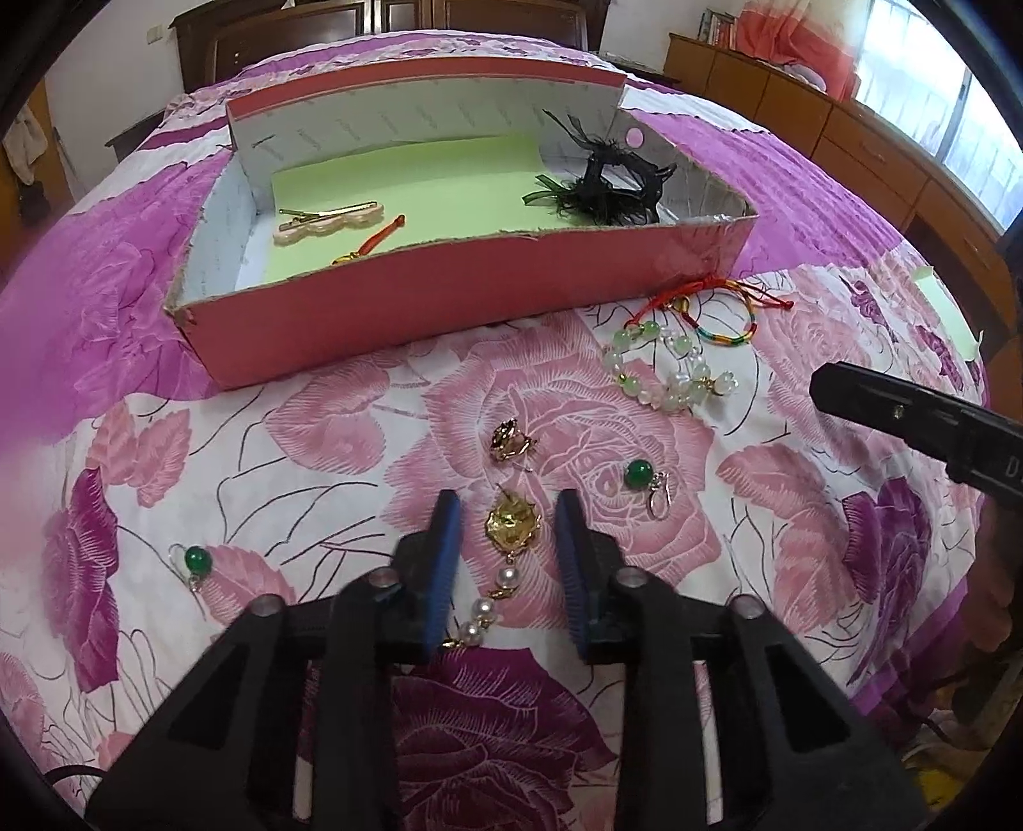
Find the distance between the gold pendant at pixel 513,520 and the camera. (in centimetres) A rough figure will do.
12
